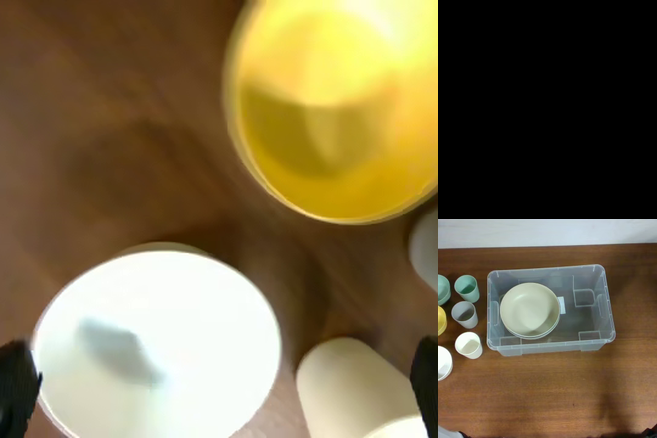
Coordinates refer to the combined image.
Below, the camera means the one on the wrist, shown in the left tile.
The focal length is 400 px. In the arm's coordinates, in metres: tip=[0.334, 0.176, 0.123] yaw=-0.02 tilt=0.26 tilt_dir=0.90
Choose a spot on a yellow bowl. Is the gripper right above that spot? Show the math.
Yellow bowl: at (356, 109)
Where the gripper would land: (190, 220)
Offset right in the image ~ 0.094 m
Offset up in the image ~ 0.062 m
Image right, in the arm's axes = (cos(yaw), sin(yaw)) = (cos(-0.02), sin(-0.02)) = (1.000, -0.020)
Image up, in the arm's axes = (-sin(yaw), cos(yaw)) = (0.020, 1.000)
Move = offset right * image right + offset up * image up = 0.094 * (1.000, -0.020) + 0.062 * (0.020, 1.000) = (0.095, 0.060) m
Goal = tip + move = (0.334, 0.176) + (0.095, 0.060) = (0.429, 0.236) m
Distance to move = sqrt(0.095**2 + 0.060**2) = 0.112 m
Lined up (within 0.02 m)? 0.112 >= 0.02, so no
